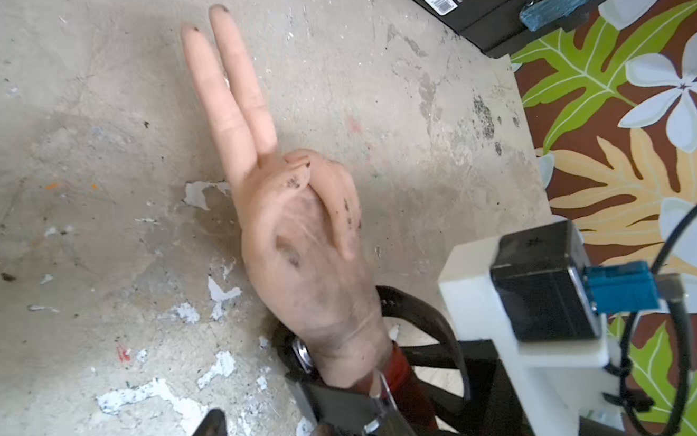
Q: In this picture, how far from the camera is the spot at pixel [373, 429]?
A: 7.2 in
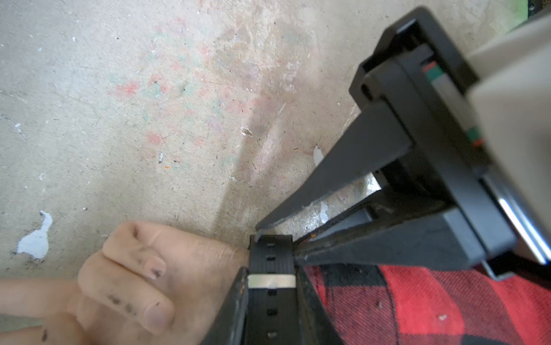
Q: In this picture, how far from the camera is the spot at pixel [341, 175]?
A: 3.1 in
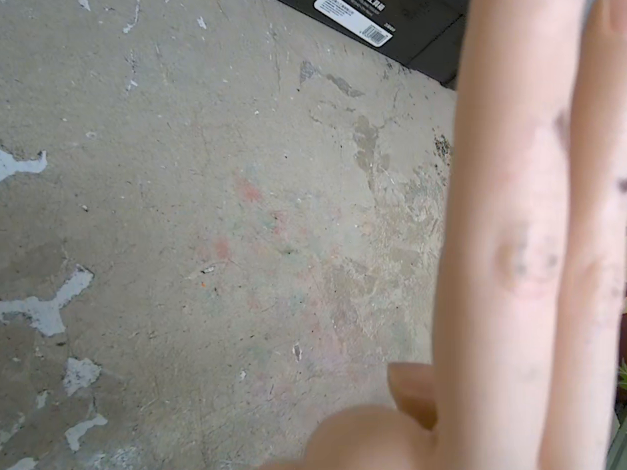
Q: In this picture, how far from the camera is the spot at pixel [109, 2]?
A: 12.4 in
